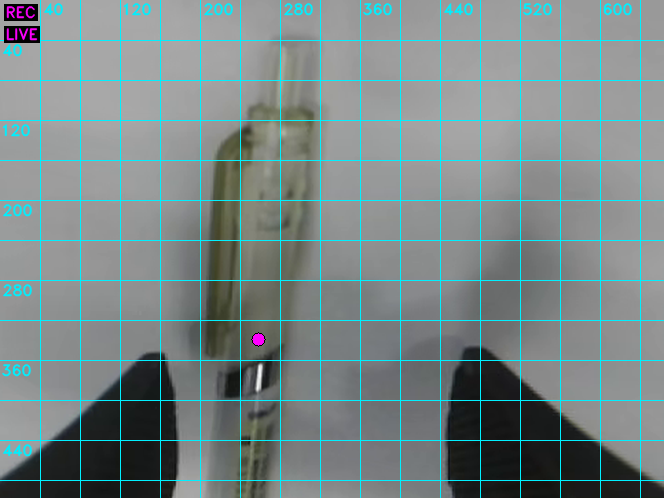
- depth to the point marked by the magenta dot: 5 in
